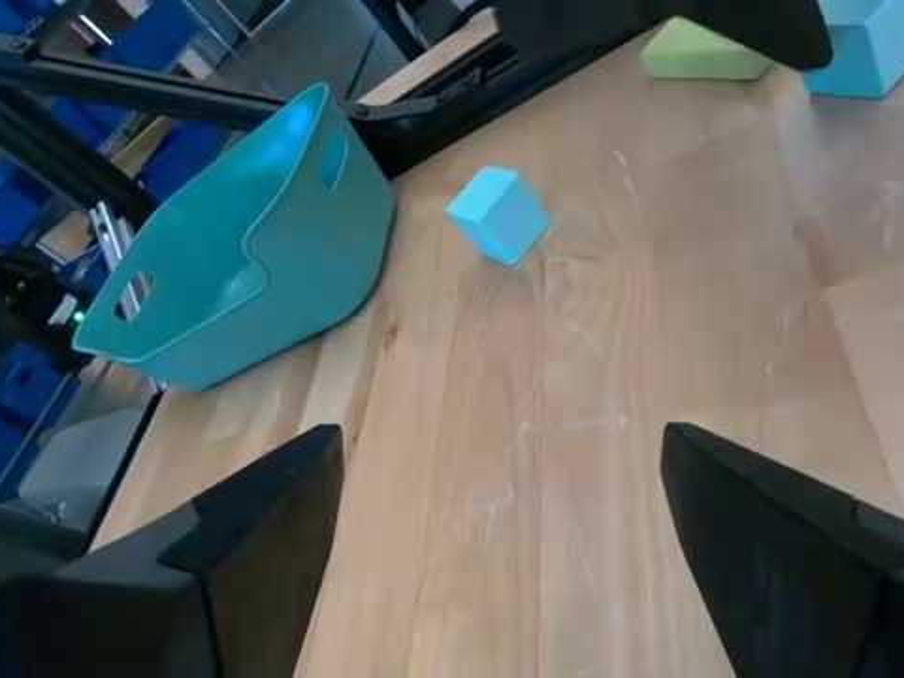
Input: I need to know whether the small light blue cube @ (498, 209) is less than 3 in from the hand's fingertips. Reply YES or NO.
Output: NO
Input: What's the sideways correction so the jaws line up with the teal bin @ (247, 245)? In inches, please.
Output: left by 4.1 in
Input: distance camera the teal bin @ (247, 245)
In inches, please.
Output: 11.4 in
